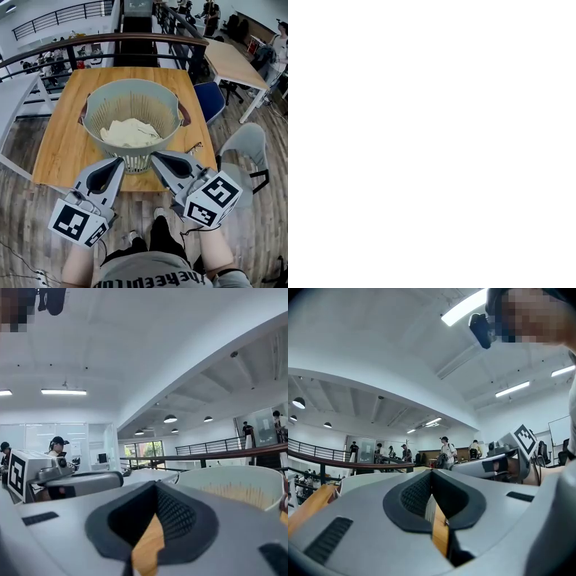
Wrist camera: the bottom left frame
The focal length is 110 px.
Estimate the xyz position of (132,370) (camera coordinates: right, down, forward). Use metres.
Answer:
(-0.377, -1.795, 2.975)

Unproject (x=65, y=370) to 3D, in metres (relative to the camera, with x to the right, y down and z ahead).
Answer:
(-2.318, -1.737, 2.642)

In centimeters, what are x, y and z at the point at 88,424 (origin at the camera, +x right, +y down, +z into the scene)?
(-192.2, -26.9, 369.7)

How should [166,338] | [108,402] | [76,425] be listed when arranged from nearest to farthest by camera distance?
[166,338] < [76,425] < [108,402]

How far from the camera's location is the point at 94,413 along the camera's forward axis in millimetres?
3792

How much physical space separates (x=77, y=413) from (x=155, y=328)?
340.2 cm

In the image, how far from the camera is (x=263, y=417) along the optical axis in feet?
11.695

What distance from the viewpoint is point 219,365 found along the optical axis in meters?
2.865

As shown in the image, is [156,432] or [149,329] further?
[156,432]

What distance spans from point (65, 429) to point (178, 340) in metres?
3.896

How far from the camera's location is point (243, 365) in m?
2.519

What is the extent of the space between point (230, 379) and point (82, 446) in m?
6.356

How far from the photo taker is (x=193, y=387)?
4199 mm

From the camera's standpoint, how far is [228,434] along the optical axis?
4871mm

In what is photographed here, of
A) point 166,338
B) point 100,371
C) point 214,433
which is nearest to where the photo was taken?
point 166,338

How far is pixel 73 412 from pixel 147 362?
9.473 ft

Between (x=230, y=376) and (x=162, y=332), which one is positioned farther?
(x=230, y=376)

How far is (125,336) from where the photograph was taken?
201.7 cm

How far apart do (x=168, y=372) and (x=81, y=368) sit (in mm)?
2565

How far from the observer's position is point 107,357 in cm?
255.9

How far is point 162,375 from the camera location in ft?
6.001

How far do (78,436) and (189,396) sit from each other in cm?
489.5

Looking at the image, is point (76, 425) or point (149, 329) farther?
point (76, 425)
